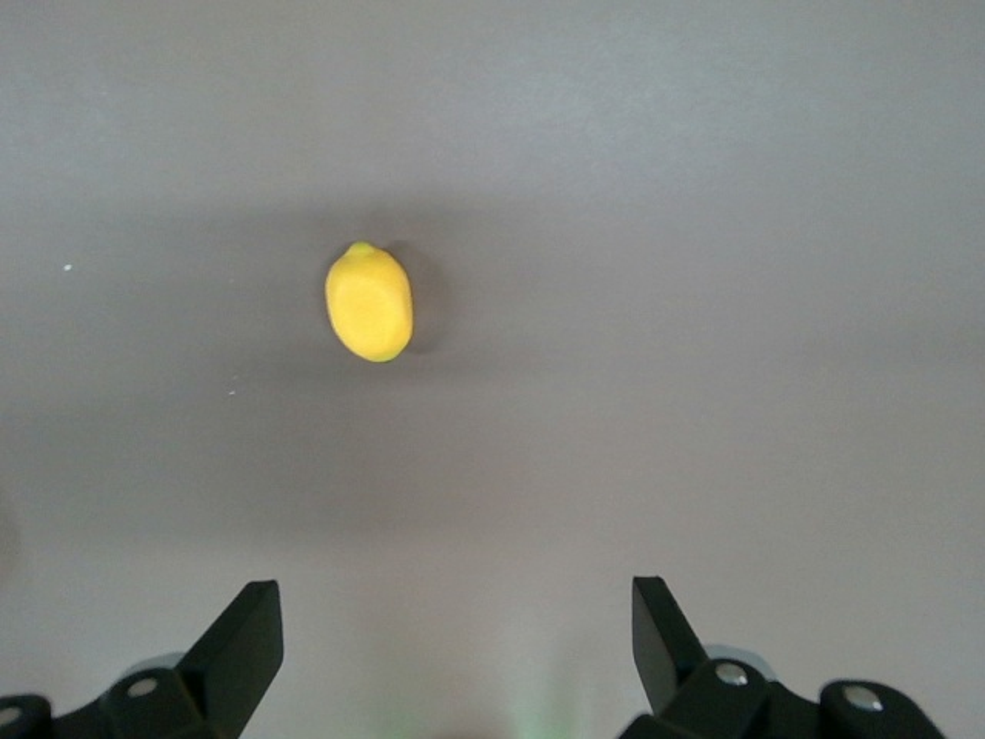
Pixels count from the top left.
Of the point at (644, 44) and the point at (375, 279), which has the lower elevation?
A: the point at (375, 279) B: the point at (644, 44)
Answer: B
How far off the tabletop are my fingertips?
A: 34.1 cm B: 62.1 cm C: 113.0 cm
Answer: A
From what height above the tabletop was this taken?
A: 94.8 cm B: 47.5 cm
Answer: B
